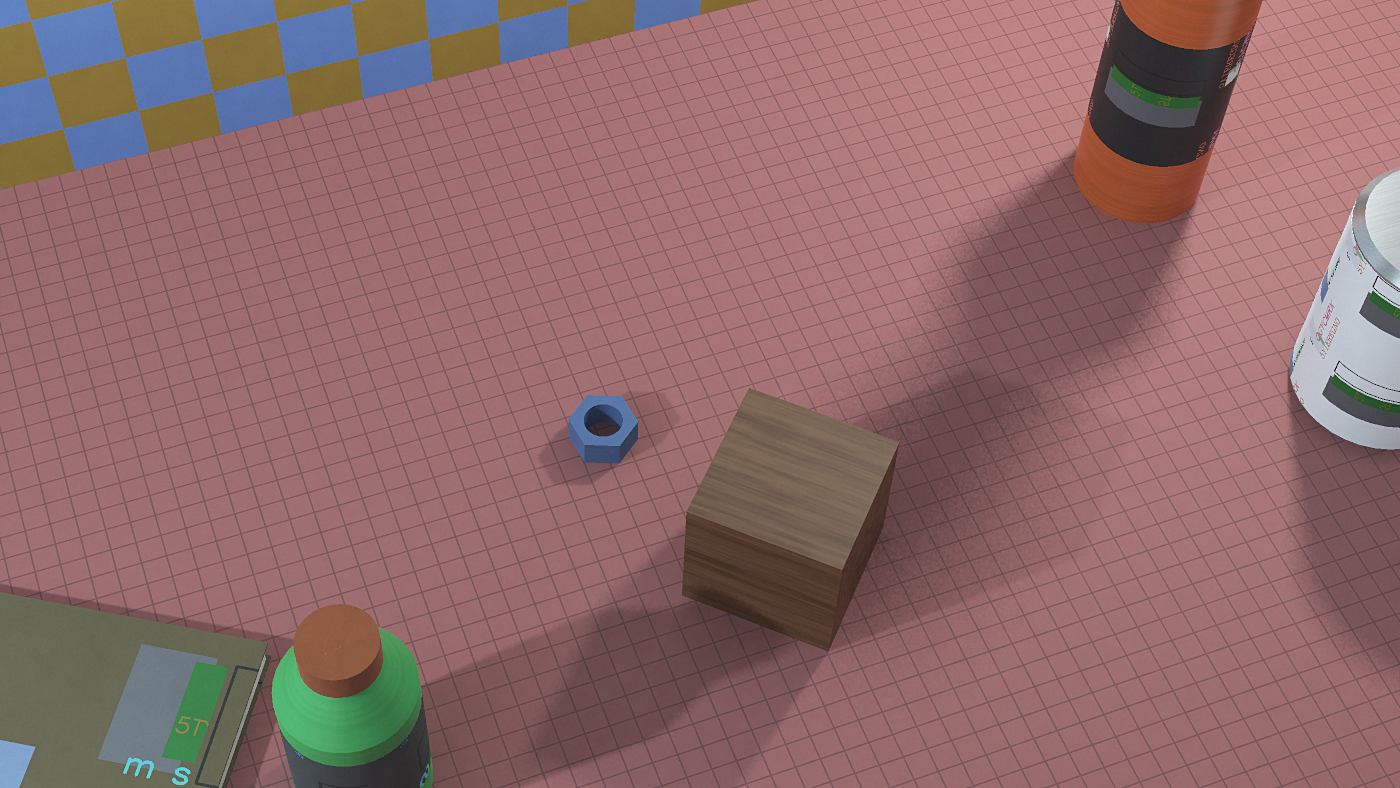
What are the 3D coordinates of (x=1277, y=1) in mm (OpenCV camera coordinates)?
(291, -198, 1120)

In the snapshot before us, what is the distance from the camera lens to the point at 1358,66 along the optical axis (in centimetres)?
109.5

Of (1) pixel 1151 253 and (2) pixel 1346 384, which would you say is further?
(1) pixel 1151 253

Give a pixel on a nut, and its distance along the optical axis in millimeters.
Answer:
(607, 414), 953 millimeters

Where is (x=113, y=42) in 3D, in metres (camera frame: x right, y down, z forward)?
(-0.315, -0.189, 1.195)

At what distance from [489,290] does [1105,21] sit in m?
0.345

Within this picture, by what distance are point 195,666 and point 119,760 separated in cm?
4.7

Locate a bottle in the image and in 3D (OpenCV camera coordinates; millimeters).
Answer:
(351,705), at (-122, 109, 776)

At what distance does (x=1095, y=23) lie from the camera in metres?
1.106

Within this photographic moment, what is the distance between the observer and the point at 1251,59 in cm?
109.6

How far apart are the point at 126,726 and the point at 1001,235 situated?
0.446 metres

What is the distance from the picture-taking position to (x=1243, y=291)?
3.318 ft

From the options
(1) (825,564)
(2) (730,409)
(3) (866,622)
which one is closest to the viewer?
(1) (825,564)

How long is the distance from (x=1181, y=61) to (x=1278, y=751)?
0.291 metres

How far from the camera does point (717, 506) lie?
859 millimetres

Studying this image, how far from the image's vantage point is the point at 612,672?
88.8cm

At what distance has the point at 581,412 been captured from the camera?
94.4 cm

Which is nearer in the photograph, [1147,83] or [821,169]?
[1147,83]

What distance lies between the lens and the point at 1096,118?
1005 millimetres
